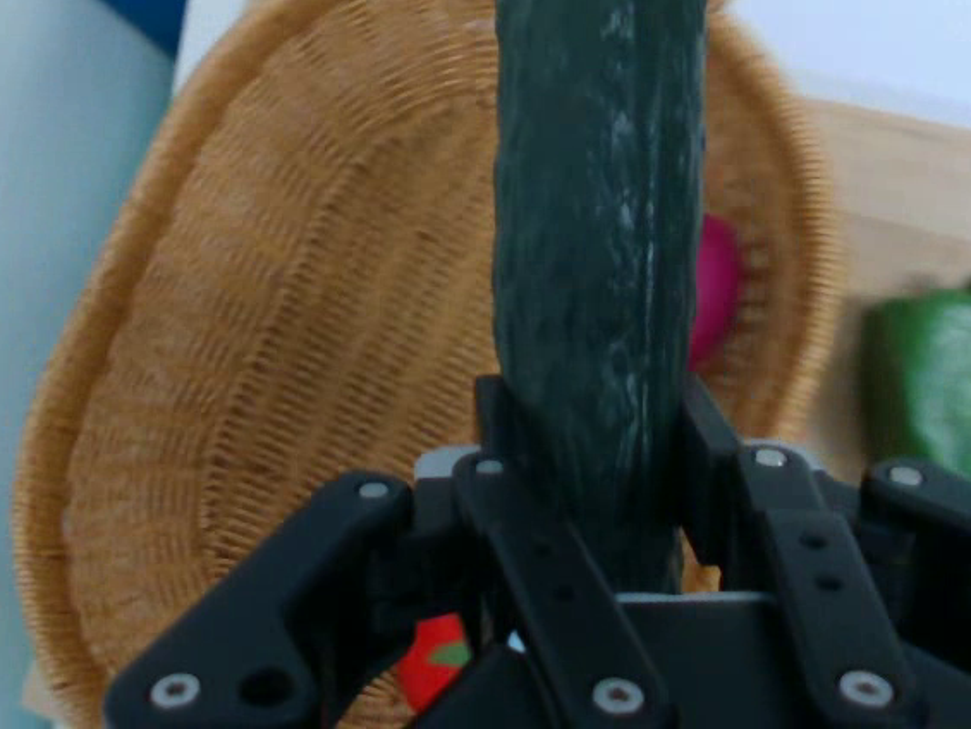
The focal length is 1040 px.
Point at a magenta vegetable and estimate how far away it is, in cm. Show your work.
Location: (714, 291)
Edge pixels: (713, 356), (723, 222)
Apparent size = sqrt((723 - 713)^2 + (356 - 222)^2) = 134 px
Physical size ≈ 5.2 cm
Distance from the camera = focal length * physical size / apparent size = 1040 * 5.2 / 134 = 40.4 cm
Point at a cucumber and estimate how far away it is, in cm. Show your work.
Location: (602, 214)
Edge pixels: (495, 245), (696, 246)
Apparent size = sqrt((696 - 495)^2 + (246 - 245)^2) = 201 px
Physical size ≈ 3.3 cm
Distance from the camera = focal length * physical size / apparent size = 1040 * 3.3 / 201 = 17.1 cm
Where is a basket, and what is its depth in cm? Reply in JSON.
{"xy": [251, 351], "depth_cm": 46.1}
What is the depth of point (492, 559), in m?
0.123
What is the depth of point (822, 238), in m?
0.351
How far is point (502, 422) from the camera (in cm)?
17.3
